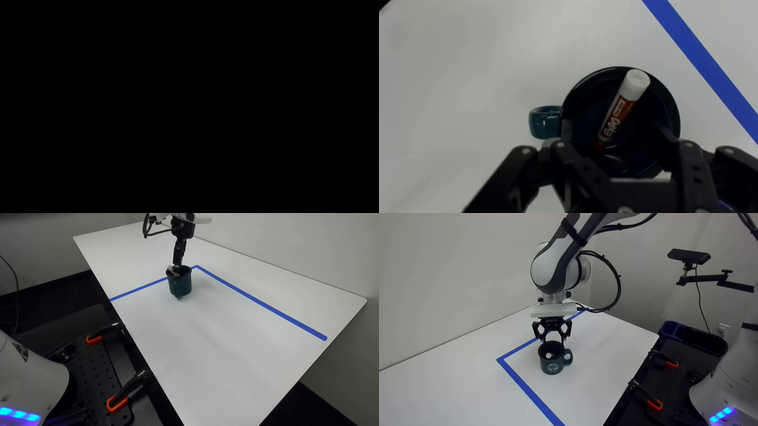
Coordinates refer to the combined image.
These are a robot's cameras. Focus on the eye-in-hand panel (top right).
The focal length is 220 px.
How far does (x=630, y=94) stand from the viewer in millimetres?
169

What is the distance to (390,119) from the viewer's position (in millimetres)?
271

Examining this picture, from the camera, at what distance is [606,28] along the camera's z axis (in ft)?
0.85

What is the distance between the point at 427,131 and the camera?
0.899ft

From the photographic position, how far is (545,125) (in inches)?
8.01

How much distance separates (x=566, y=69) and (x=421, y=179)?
23.6cm

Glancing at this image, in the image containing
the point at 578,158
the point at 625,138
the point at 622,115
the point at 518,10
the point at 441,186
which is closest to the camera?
the point at 578,158

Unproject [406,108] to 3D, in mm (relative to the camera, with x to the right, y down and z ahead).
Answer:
(-203, 2, 270)

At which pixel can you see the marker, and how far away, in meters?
(620,109), 0.183 meters

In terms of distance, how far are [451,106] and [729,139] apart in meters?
0.35

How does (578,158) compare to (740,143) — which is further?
(740,143)

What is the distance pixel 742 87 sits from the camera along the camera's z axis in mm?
267

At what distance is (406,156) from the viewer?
278 millimetres

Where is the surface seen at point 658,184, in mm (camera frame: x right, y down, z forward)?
(38, 33, 94)

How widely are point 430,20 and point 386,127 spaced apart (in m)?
0.14

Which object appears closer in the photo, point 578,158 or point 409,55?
point 578,158

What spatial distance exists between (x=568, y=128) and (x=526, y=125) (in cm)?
14.0

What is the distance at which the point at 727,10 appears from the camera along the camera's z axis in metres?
0.25
